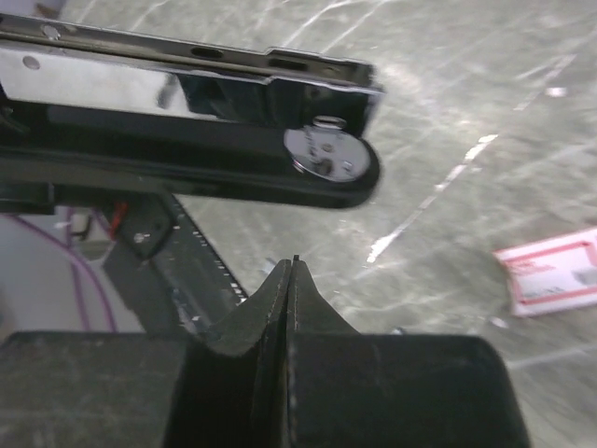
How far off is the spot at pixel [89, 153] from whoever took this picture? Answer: ~101 millimetres.
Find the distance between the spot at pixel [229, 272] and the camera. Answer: ~326 millimetres.
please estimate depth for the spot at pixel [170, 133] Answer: ~109 millimetres.
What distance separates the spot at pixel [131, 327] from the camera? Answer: ~379 millimetres.
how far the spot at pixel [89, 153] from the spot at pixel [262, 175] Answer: ~48 millimetres.
